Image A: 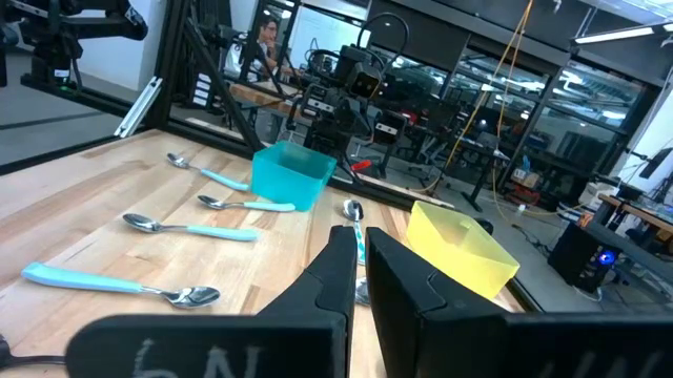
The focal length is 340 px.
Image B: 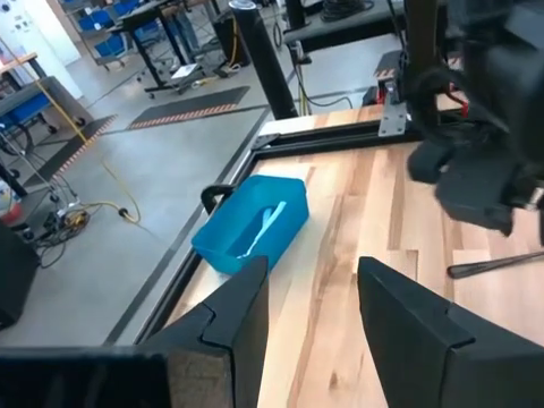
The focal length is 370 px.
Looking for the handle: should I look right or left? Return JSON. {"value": "right"}
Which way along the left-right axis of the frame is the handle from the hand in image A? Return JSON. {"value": "left"}
